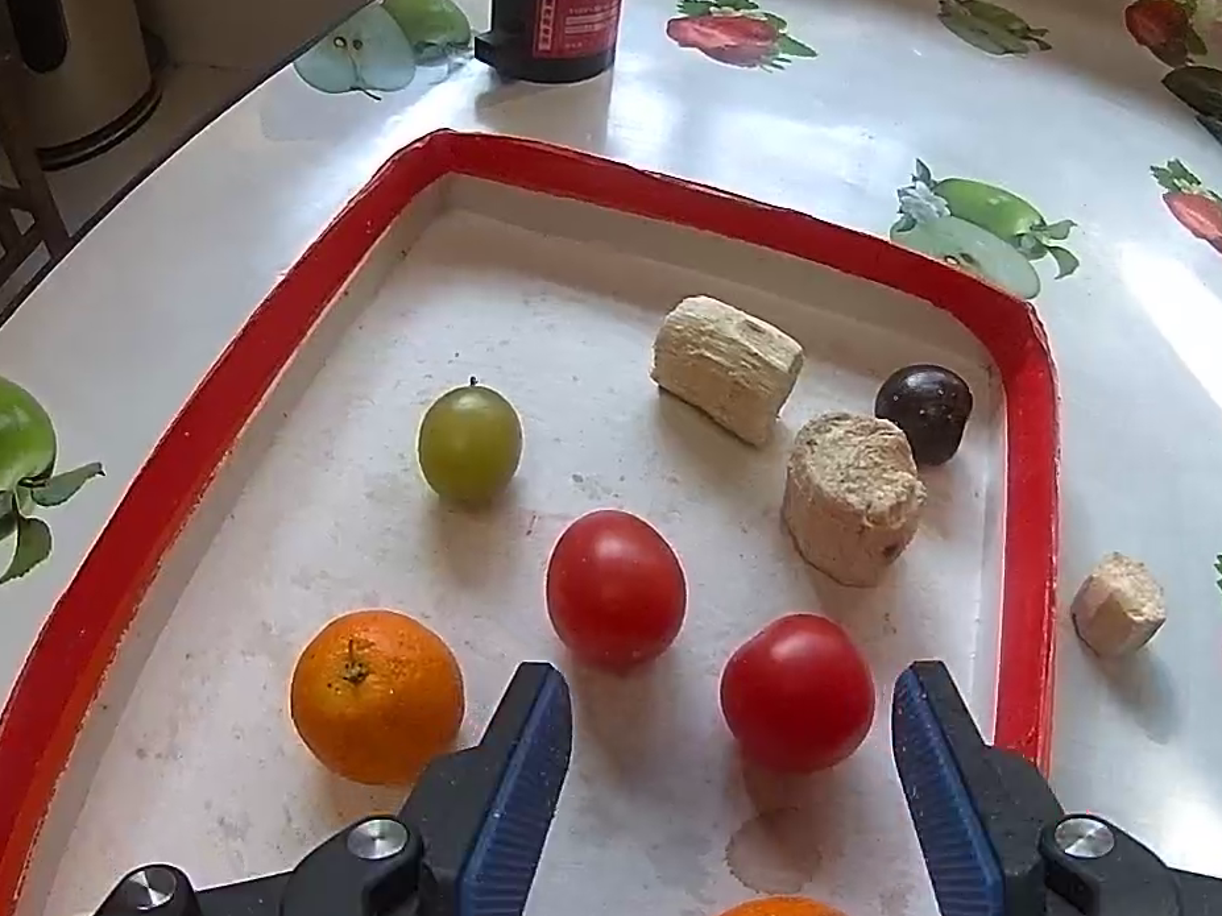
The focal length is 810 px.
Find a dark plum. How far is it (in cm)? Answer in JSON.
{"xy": [922, 417], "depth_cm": 21.3}
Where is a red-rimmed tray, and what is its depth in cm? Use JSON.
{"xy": [1035, 452], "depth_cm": 21.0}
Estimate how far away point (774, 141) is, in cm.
31.3
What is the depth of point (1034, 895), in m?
0.070
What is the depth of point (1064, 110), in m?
0.395
